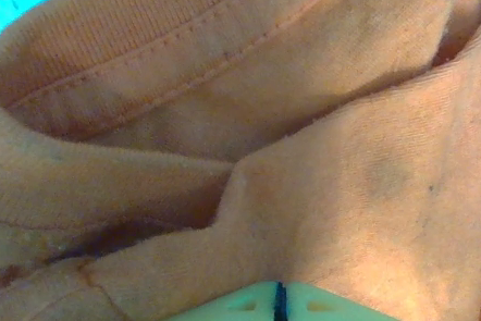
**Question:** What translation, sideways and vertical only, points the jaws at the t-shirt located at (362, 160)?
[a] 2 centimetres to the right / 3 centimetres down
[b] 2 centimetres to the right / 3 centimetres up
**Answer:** b

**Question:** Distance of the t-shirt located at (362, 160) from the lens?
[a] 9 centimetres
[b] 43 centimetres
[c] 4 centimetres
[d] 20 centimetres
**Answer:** a

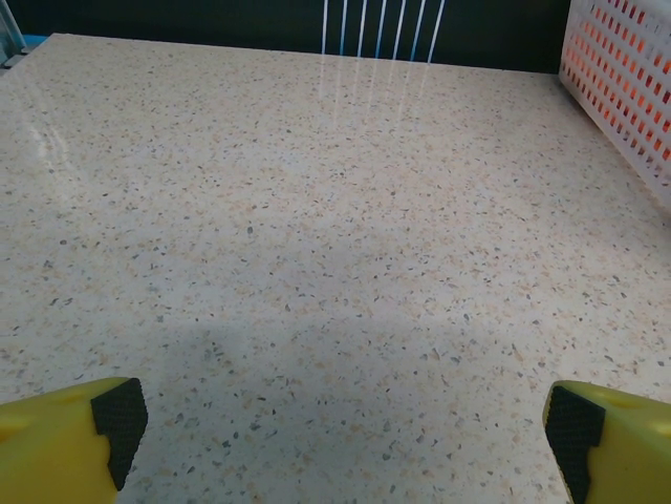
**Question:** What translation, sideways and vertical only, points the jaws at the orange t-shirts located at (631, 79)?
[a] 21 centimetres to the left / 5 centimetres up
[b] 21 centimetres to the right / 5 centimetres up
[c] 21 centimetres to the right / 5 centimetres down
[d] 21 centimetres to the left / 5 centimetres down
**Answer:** b

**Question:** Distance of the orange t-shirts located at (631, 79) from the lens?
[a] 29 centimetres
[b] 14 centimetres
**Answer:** a

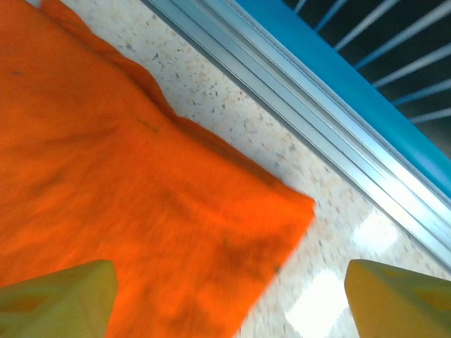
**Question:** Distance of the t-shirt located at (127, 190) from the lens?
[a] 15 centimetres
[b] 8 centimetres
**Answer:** a

